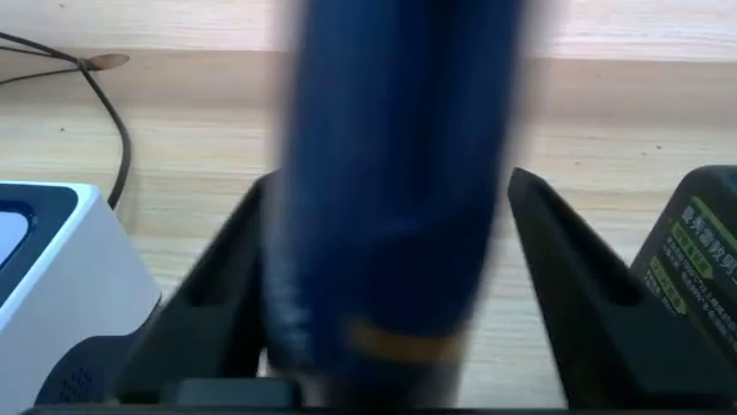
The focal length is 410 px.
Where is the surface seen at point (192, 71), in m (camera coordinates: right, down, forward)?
(-0.174, -0.134, 0.401)

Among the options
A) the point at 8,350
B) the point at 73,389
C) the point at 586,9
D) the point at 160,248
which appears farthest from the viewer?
the point at 586,9

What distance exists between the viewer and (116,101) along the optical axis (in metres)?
0.358

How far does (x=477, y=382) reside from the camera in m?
0.168

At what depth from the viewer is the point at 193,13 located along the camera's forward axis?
423 mm

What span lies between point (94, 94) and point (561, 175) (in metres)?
0.398

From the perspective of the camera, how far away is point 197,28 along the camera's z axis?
43.3 cm

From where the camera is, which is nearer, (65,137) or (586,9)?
(65,137)

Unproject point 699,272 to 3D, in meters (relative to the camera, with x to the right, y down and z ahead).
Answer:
(0.080, 0.016, 0.098)

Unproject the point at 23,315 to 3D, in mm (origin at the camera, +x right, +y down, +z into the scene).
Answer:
(-101, 31, 119)

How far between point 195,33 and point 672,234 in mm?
468

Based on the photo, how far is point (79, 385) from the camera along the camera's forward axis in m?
0.142

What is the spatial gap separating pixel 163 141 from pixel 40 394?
0.219m

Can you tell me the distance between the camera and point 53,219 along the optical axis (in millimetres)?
140

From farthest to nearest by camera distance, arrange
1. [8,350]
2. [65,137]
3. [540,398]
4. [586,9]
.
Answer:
[586,9] → [65,137] → [540,398] → [8,350]

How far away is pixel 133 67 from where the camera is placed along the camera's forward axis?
16.20 inches

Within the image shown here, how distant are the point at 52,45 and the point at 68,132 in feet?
0.747

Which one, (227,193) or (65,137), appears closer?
(227,193)

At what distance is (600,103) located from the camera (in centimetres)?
34.6

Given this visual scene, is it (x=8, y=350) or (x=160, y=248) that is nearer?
(x=8, y=350)

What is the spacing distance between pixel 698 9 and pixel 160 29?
0.545 m

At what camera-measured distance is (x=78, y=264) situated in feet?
0.458

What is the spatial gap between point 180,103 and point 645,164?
1.205ft
